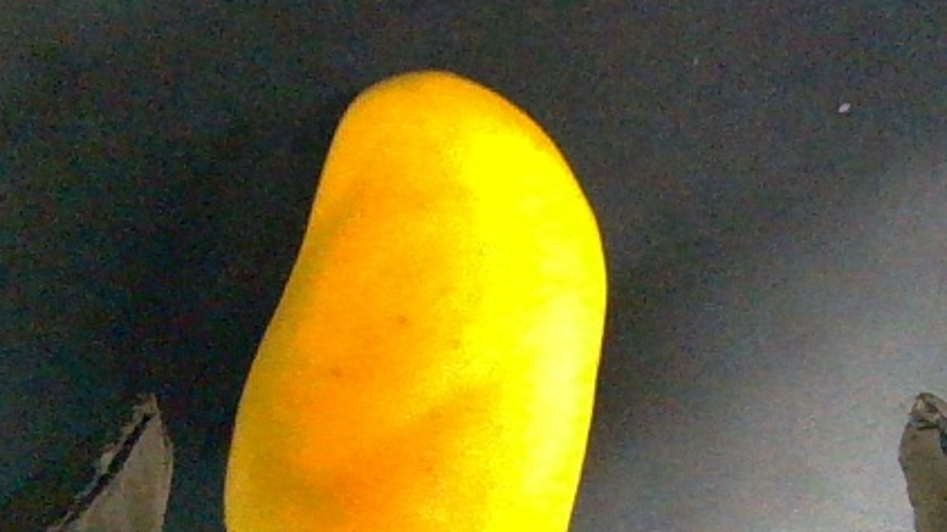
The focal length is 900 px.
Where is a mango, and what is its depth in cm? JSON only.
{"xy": [416, 407], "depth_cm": 13.4}
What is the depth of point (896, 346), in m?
0.185
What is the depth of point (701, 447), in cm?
18.4
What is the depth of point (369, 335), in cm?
14.1
